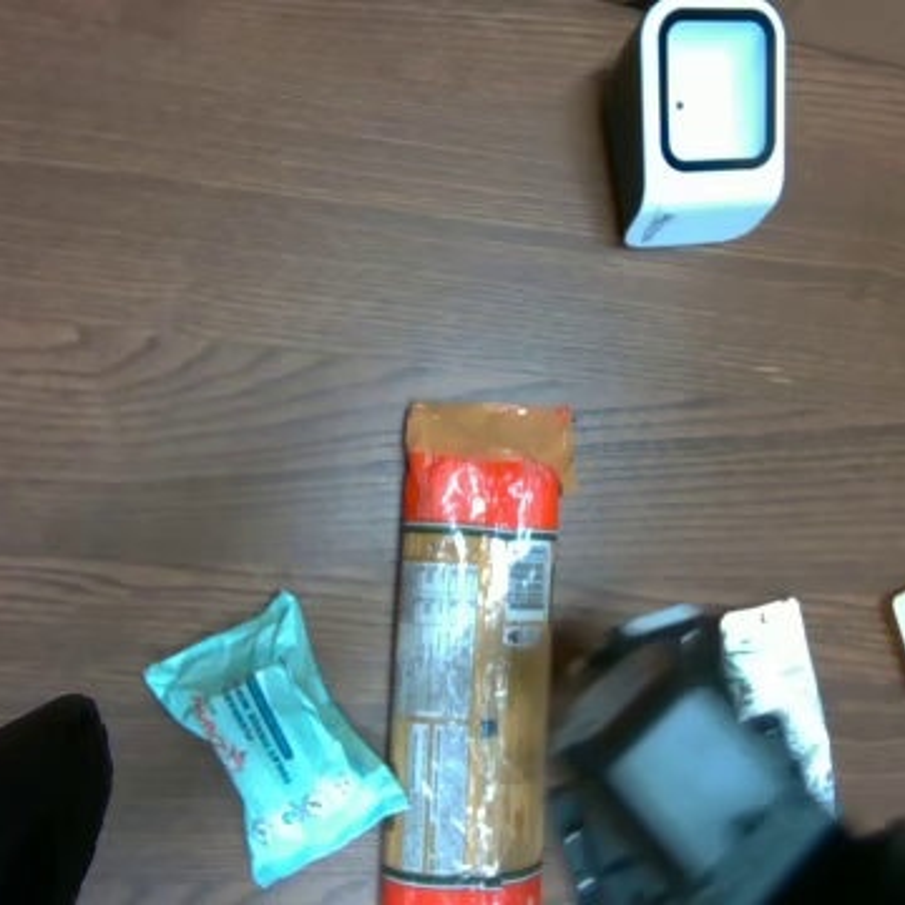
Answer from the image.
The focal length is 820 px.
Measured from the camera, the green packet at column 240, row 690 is 40.5 cm away.
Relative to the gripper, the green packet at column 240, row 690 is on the left.
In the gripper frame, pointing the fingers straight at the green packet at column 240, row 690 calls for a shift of 14.3 cm left and 21.1 cm down.
